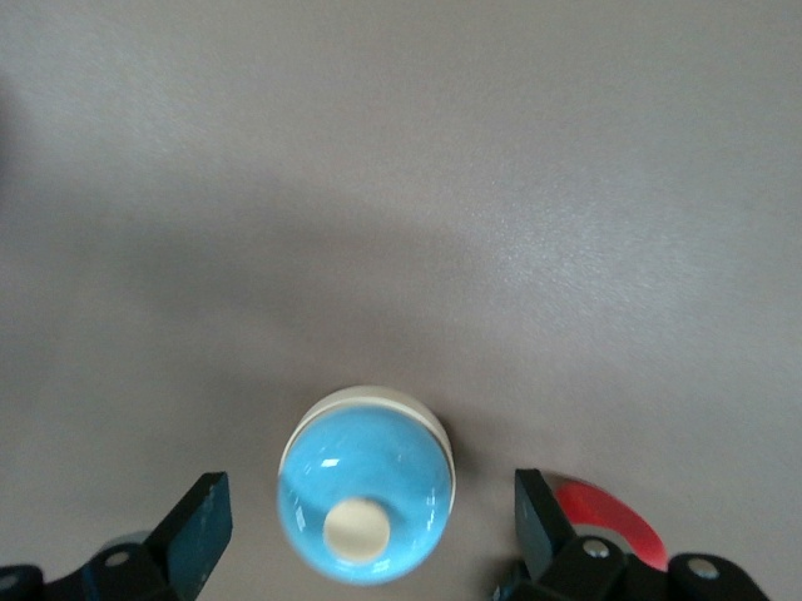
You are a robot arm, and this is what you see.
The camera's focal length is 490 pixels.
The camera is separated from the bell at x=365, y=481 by 15 cm.
